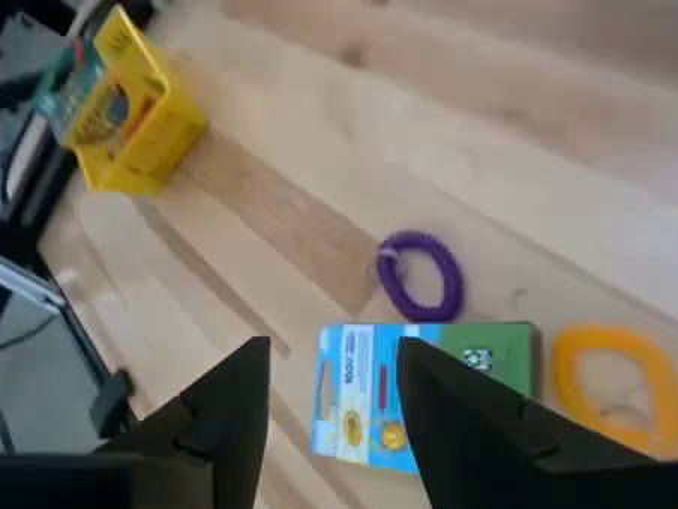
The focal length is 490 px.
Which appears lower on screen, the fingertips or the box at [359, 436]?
the box at [359, 436]
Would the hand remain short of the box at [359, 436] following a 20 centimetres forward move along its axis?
no
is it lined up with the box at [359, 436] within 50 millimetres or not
no
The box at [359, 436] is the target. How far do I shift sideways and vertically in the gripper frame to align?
right by 2.6 centimetres, down by 11.2 centimetres
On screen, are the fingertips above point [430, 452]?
yes
